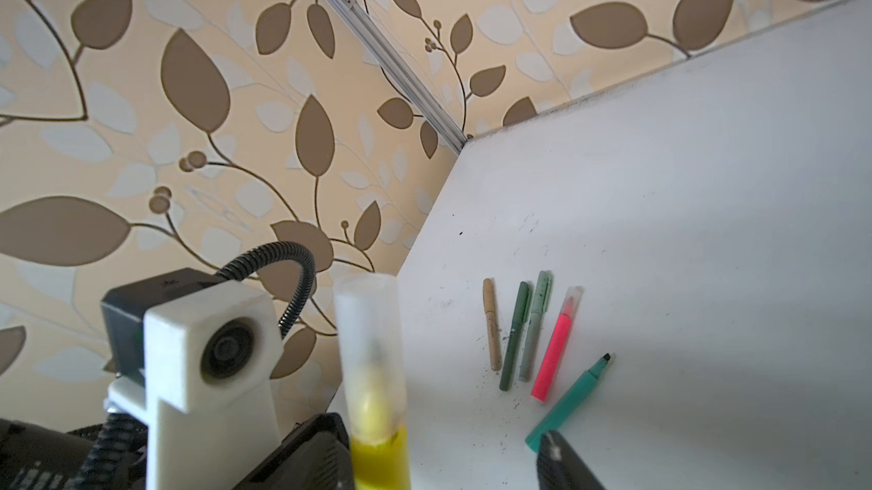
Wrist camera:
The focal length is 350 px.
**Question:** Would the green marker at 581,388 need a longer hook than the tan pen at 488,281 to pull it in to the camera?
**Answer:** no

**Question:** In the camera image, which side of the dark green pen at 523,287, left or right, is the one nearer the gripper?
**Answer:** left

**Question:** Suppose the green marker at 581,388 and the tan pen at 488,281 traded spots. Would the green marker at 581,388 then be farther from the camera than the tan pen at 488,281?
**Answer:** yes

